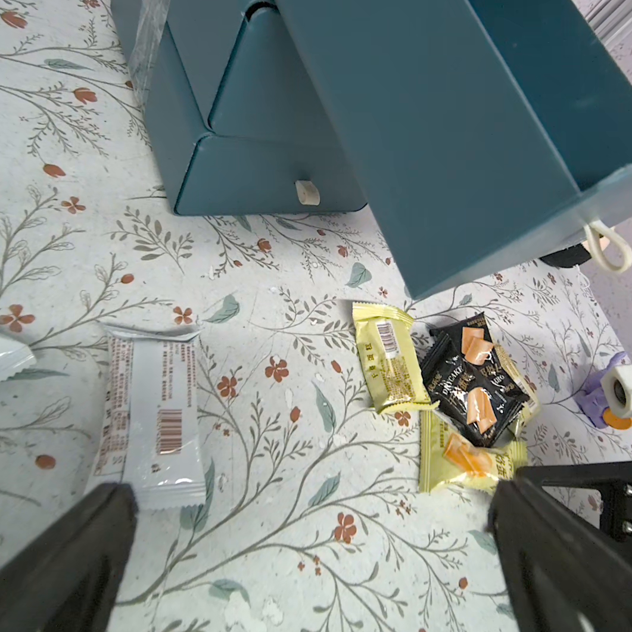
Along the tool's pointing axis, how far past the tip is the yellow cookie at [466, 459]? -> 13.3 cm more.
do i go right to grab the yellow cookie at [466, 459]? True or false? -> true
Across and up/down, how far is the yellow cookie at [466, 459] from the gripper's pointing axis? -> You'd move 10.1 cm to the right and 14.6 cm down.
